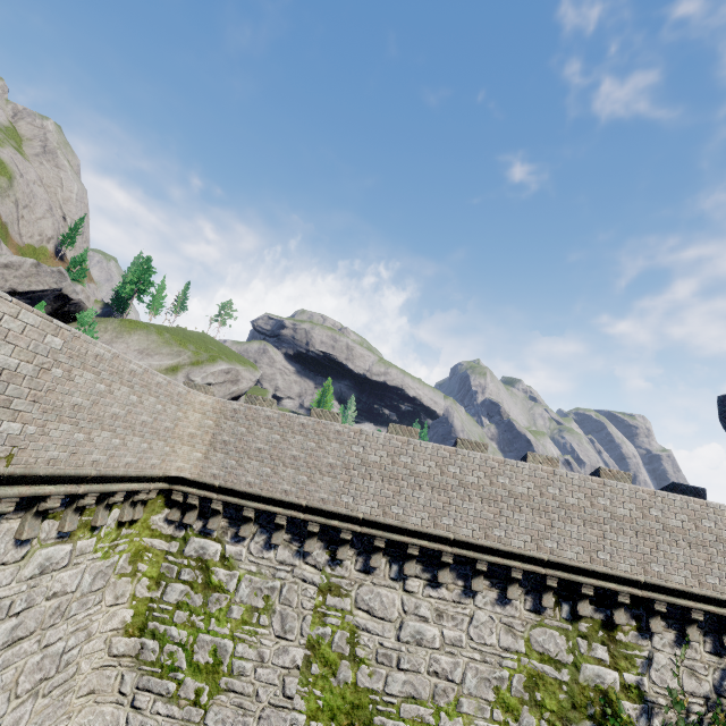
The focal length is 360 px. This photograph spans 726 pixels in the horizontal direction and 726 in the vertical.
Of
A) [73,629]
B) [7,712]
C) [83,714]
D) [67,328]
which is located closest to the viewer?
[67,328]

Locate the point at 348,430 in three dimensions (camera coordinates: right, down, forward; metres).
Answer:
(-0.45, 2.14, 11.48)

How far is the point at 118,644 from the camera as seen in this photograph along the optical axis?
10047mm

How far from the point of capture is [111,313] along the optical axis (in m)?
70.1

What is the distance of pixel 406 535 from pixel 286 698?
5.27m

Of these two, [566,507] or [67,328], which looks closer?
[67,328]

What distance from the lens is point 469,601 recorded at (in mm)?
10500

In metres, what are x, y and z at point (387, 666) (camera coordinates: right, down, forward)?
(0.67, 8.39, 10.03)

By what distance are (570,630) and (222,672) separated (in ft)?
32.1

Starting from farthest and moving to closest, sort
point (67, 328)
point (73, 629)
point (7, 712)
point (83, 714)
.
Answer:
point (83, 714) → point (73, 629) → point (7, 712) → point (67, 328)

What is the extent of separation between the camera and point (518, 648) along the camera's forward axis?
10.2m

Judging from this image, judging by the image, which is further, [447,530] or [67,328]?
[447,530]

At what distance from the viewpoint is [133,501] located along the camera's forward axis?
9.88 meters

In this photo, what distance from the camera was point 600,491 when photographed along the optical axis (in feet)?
35.9

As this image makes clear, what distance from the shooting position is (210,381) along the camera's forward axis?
163ft

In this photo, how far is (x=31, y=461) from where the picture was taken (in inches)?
247

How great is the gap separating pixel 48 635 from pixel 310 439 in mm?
7277

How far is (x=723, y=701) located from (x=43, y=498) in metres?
17.4

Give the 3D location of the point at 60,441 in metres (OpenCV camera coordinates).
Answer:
(-5.65, 1.47, 6.79)

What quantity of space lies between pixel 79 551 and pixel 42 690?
3045mm

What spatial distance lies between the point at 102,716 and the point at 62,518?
249 inches

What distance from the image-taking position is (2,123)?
70062mm
